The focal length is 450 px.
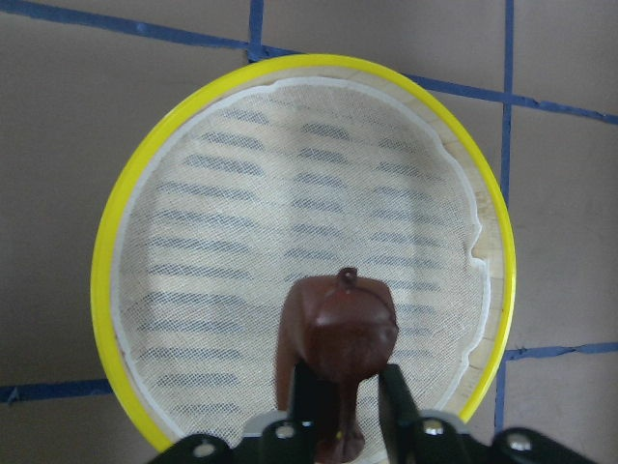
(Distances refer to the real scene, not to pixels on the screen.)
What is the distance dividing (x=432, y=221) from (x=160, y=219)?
16.0 centimetres

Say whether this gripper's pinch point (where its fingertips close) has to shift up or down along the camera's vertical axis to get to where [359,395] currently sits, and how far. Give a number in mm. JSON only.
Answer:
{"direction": "down", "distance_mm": 32}

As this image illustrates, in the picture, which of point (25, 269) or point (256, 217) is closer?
point (256, 217)

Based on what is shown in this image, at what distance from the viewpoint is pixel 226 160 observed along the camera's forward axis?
0.769 feet

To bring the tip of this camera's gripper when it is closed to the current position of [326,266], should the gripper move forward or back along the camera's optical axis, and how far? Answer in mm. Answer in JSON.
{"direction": "forward", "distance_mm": 97}

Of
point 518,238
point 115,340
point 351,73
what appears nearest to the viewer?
point 115,340

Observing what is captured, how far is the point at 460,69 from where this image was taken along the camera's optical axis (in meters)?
0.398

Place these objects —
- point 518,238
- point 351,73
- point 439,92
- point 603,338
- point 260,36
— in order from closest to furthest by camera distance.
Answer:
point 351,73, point 260,36, point 439,92, point 518,238, point 603,338

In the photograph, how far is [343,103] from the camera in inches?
9.95

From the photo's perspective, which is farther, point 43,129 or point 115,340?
point 43,129

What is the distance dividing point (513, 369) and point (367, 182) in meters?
0.265

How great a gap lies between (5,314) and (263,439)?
23.9cm

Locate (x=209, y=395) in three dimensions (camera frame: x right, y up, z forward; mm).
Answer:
(-53, -83, 230)

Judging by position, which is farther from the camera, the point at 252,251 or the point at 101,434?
the point at 101,434

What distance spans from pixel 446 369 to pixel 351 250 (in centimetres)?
9.8

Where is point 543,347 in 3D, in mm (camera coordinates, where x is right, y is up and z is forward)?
(222, -109, 430)

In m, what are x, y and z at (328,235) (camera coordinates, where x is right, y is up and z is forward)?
(0.010, -0.001, 0.259)

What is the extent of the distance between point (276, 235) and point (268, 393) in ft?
0.281

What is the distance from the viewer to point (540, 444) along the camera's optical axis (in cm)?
10.5

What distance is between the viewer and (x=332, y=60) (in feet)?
0.757

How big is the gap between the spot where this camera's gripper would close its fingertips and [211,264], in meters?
0.107

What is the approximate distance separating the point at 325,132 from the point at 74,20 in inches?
7.22

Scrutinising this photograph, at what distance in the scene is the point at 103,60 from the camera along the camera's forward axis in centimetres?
29.5

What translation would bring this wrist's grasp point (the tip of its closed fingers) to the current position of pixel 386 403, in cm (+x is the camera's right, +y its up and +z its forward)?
(1.1, 0.5, -2.1)

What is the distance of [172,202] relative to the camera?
0.225m

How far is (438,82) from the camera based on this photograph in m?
0.389

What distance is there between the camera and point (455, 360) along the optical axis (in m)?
0.280
